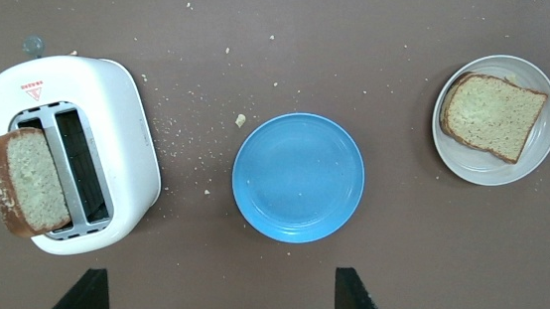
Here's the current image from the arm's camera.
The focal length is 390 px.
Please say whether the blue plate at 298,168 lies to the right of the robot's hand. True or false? true
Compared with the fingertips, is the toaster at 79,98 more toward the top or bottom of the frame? top
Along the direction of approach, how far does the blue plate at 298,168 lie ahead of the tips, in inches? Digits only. 16.6
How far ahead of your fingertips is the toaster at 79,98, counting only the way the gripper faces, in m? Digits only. 0.253
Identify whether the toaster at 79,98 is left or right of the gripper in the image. left
